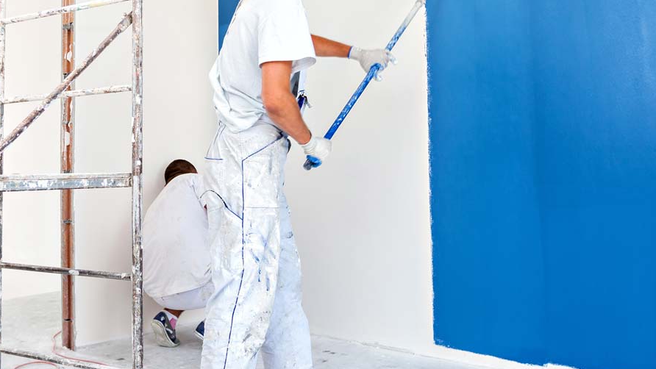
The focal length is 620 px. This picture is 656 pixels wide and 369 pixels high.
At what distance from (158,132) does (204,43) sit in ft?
1.90

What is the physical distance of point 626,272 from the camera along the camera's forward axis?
86.7 inches

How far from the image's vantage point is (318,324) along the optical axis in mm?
2988

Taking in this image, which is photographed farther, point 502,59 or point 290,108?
point 502,59

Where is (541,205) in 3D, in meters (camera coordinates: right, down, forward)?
(0.78, 0.07, 2.36)

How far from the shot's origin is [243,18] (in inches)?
69.8

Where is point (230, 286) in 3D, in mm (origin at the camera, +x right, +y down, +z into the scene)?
(-271, 280, 1725)

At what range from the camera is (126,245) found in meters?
2.95

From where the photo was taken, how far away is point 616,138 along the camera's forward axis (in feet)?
7.23

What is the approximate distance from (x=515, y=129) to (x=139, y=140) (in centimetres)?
143

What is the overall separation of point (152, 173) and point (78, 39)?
739 mm

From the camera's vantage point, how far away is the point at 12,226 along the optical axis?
438 cm

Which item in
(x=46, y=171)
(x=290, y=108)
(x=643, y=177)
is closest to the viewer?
(x=290, y=108)

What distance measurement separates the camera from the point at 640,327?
7.17 feet

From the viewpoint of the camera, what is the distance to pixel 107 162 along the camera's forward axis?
285 cm

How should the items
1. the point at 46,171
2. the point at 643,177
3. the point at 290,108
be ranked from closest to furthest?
the point at 290,108
the point at 643,177
the point at 46,171

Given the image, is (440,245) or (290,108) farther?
(440,245)

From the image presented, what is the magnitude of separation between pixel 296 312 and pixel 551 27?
139 centimetres

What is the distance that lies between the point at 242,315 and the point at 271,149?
0.47 m

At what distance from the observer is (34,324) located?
3.16 metres

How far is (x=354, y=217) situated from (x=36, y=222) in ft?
8.38

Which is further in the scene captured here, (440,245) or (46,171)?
(46,171)

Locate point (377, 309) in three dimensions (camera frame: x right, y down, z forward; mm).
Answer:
(213, 548, 2792)
